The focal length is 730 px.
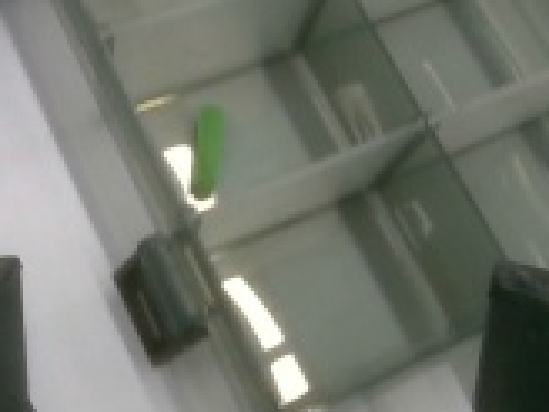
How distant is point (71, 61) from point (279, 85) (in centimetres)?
6.1

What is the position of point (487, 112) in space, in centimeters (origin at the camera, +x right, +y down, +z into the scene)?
(5.3, -2.3, 19.5)

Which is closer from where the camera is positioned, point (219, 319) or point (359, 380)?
point (219, 319)

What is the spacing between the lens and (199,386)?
18.7 cm

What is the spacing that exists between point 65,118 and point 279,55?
66mm

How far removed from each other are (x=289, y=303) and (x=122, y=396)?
5.2cm

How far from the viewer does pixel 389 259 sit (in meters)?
0.210

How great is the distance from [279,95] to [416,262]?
0.063 meters

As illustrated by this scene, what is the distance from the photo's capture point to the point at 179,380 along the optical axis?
0.187m

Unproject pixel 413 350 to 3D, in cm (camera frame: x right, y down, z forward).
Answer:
(3.7, 4.0, 20.3)

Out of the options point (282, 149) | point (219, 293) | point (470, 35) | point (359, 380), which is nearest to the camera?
point (219, 293)

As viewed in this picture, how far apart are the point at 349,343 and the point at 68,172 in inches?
3.56

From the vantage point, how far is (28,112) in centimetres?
20.2

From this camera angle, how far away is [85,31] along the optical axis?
17.2 cm

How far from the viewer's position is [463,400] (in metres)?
0.203

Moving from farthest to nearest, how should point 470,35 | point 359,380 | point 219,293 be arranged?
point 470,35 > point 359,380 > point 219,293

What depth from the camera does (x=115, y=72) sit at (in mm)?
165

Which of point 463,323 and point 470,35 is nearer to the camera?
point 463,323

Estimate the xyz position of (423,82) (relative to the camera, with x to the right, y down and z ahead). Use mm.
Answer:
(45, -37, 233)

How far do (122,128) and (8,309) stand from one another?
88 millimetres

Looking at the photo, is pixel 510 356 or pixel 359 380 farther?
pixel 359 380

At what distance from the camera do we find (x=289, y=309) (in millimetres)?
199

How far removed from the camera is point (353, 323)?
202mm
